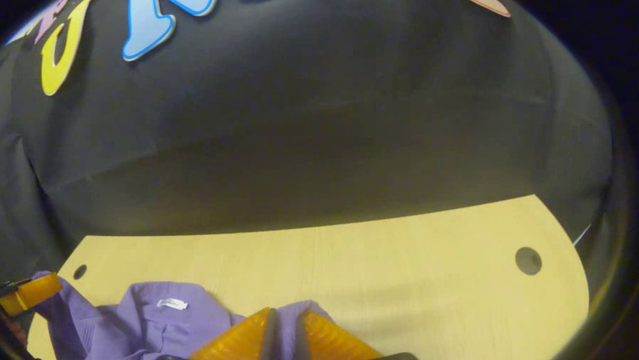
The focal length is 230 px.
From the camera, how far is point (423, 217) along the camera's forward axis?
1.008 ft

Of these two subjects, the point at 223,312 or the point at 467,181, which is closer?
the point at 223,312

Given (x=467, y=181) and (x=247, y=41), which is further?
(x=467, y=181)

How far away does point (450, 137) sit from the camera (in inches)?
9.60

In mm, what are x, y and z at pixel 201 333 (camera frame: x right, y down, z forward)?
(-122, 187, 168)

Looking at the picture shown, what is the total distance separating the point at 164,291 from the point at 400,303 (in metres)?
0.303

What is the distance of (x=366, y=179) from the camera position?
11.13 inches

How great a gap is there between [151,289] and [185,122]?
0.267 m

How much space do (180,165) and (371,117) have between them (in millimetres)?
262

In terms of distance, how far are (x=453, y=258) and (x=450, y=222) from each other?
7.1cm

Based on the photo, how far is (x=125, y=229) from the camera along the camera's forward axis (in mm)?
375

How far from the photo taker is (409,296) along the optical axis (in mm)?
199

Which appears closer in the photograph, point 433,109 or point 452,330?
point 452,330

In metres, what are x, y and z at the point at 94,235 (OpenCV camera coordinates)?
(-0.635, 0.159, 0.394)

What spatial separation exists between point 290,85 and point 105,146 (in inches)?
13.82

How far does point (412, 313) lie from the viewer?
18.1 cm

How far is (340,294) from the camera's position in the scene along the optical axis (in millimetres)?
216

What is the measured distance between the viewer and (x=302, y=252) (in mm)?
283

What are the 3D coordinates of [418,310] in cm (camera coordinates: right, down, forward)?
(10.7, 14.4, 18.2)

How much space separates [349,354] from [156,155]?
13.85 inches

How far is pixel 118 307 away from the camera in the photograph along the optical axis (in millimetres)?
176
